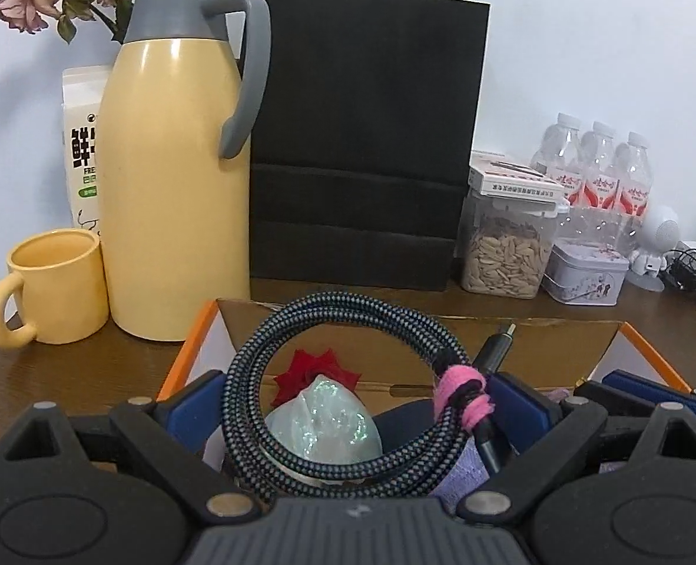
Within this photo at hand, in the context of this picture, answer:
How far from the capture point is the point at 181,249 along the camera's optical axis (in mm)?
333

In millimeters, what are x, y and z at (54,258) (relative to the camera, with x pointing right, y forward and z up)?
(-291, 365, 21)

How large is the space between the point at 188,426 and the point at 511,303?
44.9 centimetres

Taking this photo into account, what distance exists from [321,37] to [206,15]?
0.153 m

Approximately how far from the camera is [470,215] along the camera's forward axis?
1.588 ft

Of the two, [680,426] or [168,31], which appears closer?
[680,426]

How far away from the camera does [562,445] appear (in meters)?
0.075

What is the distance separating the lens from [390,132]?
0.439 m

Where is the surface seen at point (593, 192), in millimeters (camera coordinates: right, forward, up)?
(337, 530, 122)

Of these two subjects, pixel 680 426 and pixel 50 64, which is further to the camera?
pixel 50 64

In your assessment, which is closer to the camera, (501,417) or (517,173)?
(501,417)

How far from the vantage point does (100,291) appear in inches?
14.00

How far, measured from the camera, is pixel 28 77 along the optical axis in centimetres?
47.8

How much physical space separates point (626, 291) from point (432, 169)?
36.5cm

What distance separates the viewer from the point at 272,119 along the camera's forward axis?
0.436 meters

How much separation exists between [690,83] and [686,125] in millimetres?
72

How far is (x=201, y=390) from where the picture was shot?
12.7 centimetres

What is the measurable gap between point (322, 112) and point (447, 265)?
219 mm

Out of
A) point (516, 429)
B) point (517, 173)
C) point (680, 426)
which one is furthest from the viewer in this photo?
point (517, 173)

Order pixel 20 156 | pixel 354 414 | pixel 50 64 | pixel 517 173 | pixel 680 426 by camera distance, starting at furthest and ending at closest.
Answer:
pixel 20 156
pixel 50 64
pixel 517 173
pixel 354 414
pixel 680 426

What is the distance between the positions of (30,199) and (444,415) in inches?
27.94

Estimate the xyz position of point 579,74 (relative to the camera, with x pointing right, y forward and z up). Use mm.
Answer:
(324, 505, 290)

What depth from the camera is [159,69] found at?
28.0 centimetres
